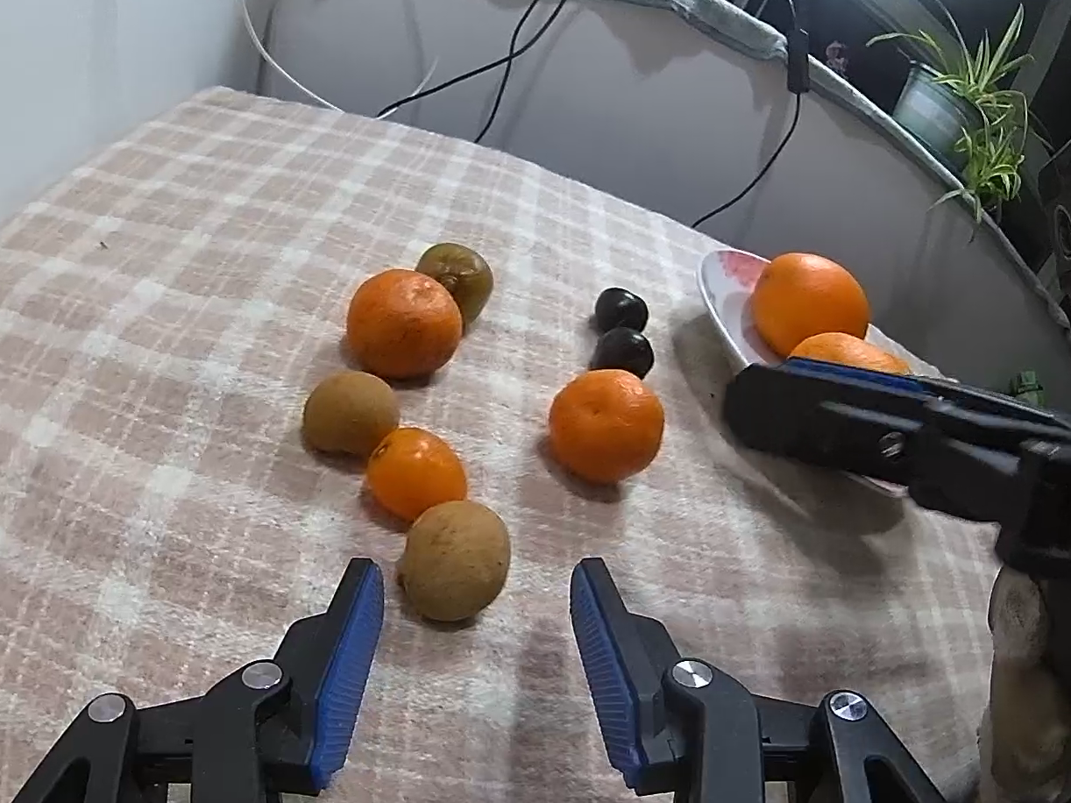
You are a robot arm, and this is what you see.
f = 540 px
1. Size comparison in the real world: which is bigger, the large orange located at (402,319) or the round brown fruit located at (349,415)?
the large orange
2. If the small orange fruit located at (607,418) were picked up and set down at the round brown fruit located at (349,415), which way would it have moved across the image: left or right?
left
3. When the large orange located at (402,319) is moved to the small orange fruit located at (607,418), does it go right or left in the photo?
right
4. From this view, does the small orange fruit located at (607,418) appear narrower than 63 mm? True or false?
true
